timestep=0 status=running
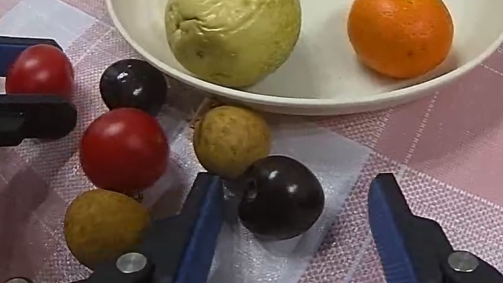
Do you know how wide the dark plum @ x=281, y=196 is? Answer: 2.5 centimeters
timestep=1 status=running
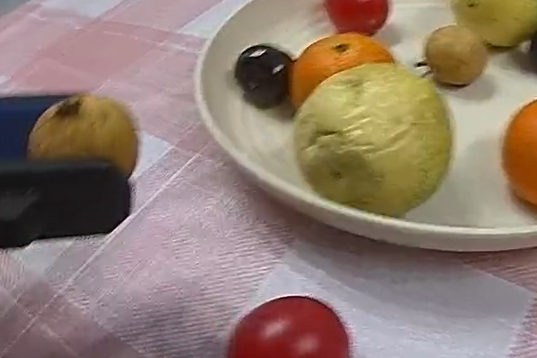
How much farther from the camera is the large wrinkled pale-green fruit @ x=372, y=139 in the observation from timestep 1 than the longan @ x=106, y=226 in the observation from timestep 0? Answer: 4.1 centimeters
